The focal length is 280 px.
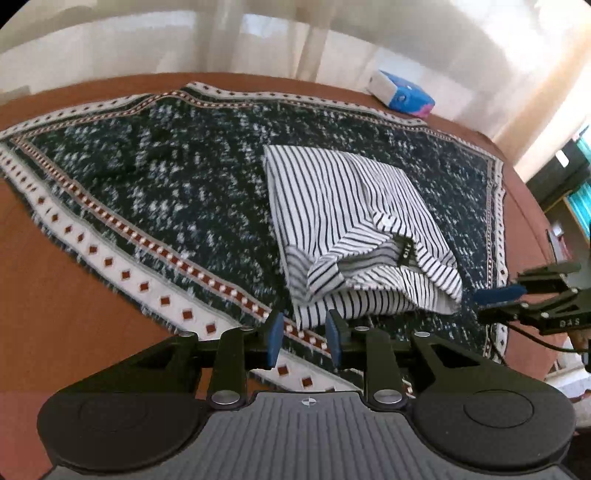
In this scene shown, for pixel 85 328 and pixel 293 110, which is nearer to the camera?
pixel 85 328

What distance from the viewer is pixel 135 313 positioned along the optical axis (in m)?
0.159

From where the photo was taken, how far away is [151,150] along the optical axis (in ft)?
0.792

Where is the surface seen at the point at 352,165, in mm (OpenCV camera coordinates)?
(57, -99, 309)

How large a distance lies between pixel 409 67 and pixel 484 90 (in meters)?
0.301

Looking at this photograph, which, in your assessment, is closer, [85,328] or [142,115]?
[85,328]

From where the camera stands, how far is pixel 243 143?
0.980ft

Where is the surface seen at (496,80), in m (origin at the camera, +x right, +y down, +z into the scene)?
(0.546, -0.483, 0.525)

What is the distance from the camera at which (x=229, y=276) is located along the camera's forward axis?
202 millimetres

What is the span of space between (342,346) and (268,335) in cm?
2.7

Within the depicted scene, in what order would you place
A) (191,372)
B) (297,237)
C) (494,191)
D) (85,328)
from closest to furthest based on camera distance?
1. (191,372)
2. (85,328)
3. (297,237)
4. (494,191)

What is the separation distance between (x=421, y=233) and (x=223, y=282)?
221 mm

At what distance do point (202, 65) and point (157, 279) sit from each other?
39.5cm

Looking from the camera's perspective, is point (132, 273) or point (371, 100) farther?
point (371, 100)

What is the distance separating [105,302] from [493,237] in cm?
51.0

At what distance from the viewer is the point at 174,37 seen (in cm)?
30.0

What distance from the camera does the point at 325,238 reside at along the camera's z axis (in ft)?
0.775

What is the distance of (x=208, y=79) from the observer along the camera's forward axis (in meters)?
0.361

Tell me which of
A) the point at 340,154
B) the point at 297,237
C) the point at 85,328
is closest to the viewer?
the point at 85,328

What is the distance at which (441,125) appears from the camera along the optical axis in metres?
0.576

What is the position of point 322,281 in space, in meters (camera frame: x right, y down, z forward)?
(0.013, 0.022, 0.190)

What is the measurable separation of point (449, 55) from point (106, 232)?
706 mm

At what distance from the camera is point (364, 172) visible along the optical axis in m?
0.310
